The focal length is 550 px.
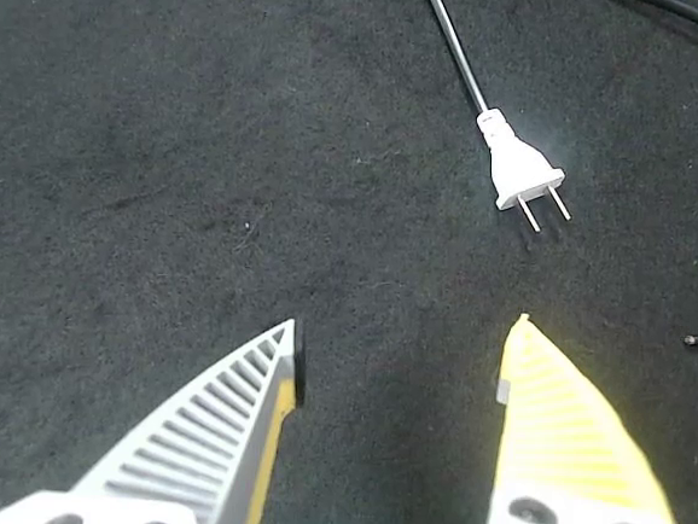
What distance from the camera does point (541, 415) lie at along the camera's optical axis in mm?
107

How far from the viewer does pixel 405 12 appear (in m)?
0.232

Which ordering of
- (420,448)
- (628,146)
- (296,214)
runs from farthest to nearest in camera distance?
(628,146) → (296,214) → (420,448)

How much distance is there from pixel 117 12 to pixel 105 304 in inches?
4.81

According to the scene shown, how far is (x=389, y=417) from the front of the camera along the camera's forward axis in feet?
0.602

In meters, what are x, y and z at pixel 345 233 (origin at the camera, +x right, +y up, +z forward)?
(-0.001, 0.010, 0.201)

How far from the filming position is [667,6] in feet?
0.800

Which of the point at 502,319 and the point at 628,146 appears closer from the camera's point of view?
the point at 502,319

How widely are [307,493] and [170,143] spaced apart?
13.3cm

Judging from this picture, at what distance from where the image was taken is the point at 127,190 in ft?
0.652

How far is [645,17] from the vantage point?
0.242 metres

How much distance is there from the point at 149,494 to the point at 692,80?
0.257m

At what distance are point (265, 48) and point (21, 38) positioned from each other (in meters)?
0.097

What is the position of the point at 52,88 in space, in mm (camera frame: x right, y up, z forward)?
(-114, 67, 208)

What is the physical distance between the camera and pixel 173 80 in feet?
0.701

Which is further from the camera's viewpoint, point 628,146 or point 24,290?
point 628,146

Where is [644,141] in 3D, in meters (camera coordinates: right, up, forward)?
(0.118, 0.048, 0.224)

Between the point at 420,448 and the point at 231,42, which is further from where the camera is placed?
the point at 231,42

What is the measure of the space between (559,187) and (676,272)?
5.2cm

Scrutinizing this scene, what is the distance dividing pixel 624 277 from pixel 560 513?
15.1 centimetres

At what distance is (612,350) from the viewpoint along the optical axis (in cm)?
19.7

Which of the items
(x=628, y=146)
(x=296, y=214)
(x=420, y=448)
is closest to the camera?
(x=420, y=448)

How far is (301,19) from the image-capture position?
0.227 meters
